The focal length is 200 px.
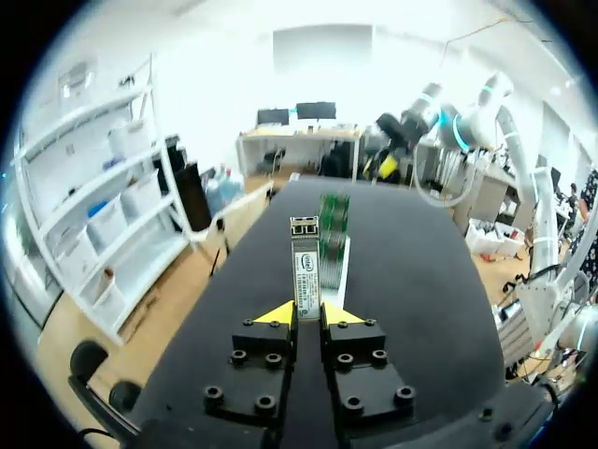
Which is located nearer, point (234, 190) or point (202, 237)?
point (202, 237)

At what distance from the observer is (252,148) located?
300.3 cm

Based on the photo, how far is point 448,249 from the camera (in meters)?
0.472

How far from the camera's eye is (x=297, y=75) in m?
2.458

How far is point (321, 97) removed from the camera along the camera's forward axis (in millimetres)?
2603

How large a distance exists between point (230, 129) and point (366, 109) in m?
2.052

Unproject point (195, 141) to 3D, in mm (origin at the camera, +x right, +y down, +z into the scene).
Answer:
(-1324, -1025, 1877)

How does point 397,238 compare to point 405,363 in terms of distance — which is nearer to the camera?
point 405,363

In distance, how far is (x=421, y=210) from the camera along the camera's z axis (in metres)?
0.646

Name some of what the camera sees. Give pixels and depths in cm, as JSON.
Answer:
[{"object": "module", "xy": [306, 271], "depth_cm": 11.0}, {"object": "green boards", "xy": [334, 225], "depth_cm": 36.5}]

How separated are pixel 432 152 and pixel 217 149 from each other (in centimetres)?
307.9

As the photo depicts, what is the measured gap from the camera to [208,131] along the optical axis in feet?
6.680

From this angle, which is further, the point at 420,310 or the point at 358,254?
the point at 358,254

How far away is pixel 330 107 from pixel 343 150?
673 mm

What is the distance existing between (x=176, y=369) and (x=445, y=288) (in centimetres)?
59.1

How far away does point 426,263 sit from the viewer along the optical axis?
0.440 metres

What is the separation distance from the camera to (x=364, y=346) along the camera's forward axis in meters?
0.069

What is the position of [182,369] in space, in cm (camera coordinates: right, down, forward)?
(-22.6, 25.1, 23.0)
